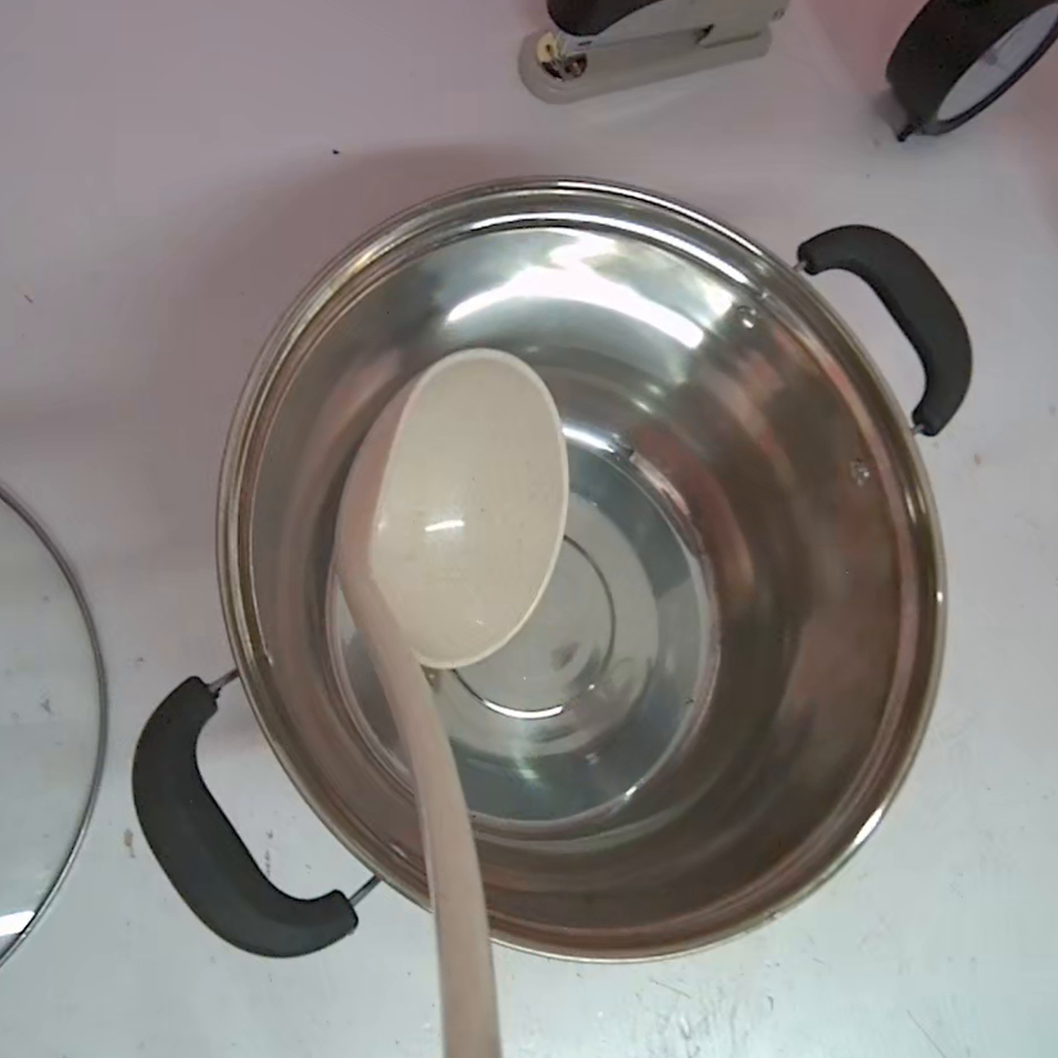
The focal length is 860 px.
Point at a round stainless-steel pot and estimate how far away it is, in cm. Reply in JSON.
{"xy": [906, 634], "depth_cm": 32.7}
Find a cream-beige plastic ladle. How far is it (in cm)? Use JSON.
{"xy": [463, 525], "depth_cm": 25.9}
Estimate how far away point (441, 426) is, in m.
0.249
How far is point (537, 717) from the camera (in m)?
0.401
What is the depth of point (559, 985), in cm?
38.1
